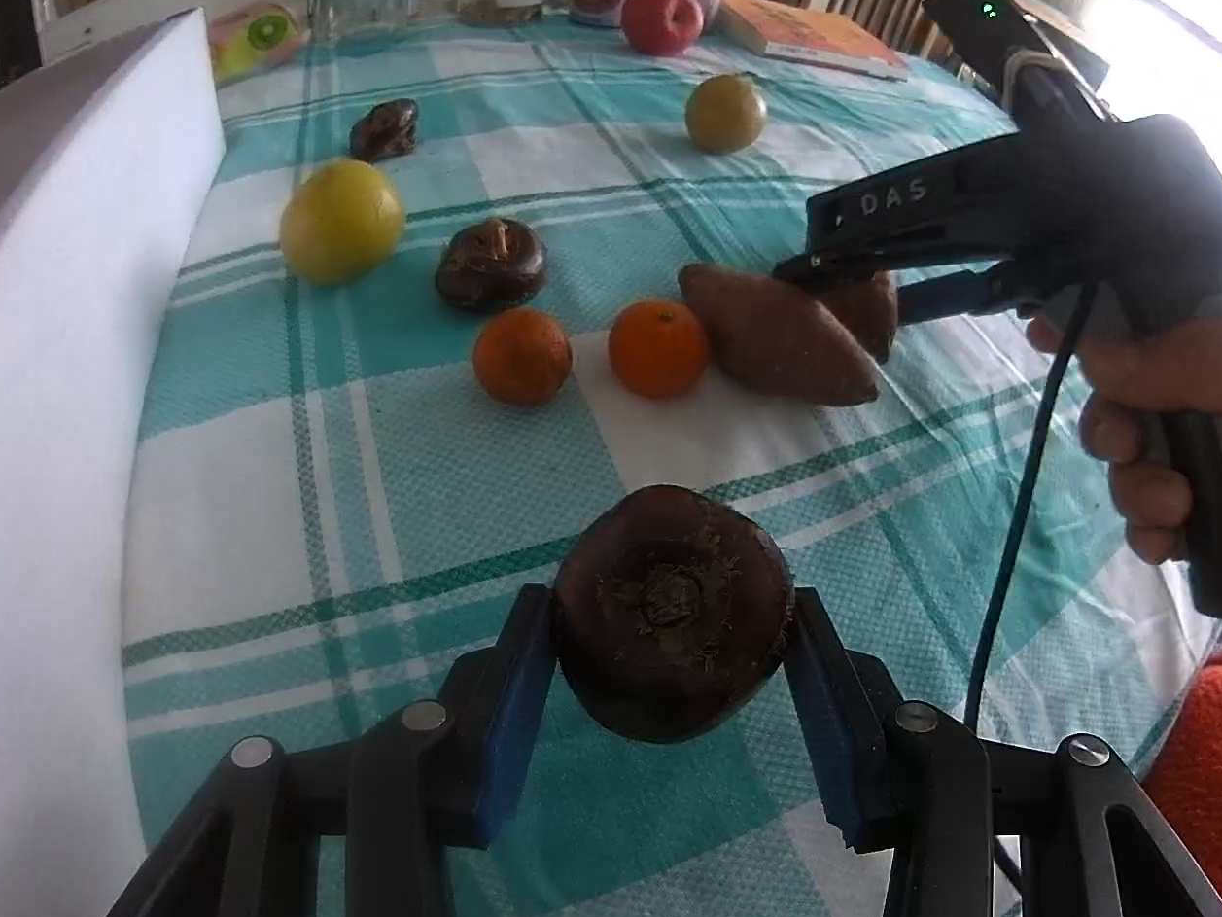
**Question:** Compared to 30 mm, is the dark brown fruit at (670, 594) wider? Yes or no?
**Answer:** Yes.

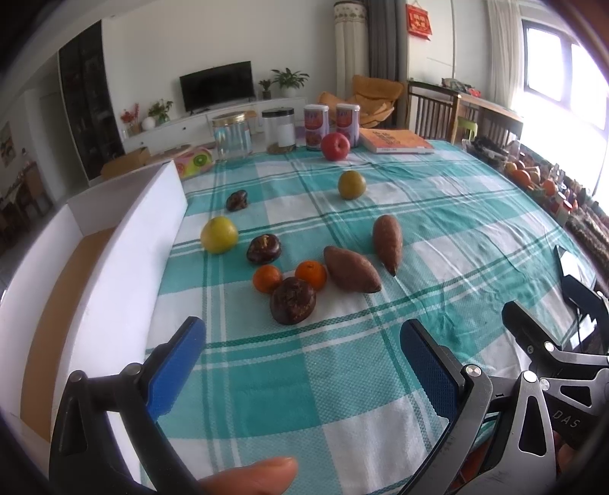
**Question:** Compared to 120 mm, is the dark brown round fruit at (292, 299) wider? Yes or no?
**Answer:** No.

